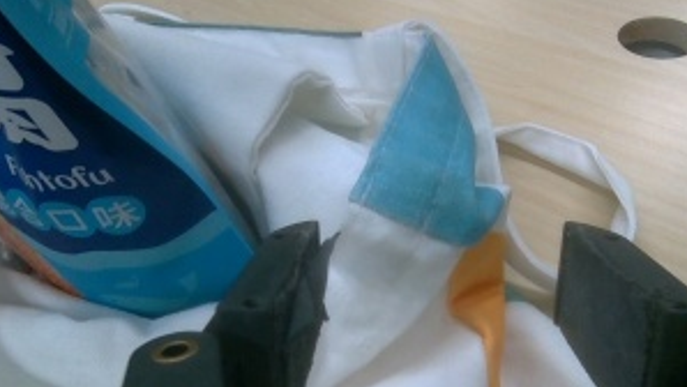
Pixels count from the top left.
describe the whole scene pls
A white fabric item with blue and orange patches and thin straps lies on a light wood-look surface, with a blue snack package resting on it at left. Dark gripper fingers come in from the bottom, and there's a round hole in the surface at the top right.
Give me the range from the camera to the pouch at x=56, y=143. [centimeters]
approx. 13.5 centimetres
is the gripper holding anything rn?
Nothing gripped, fingers are open over white fabric
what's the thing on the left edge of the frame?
It's a blue plastic food package with white lettering, partly cut off by the frame.
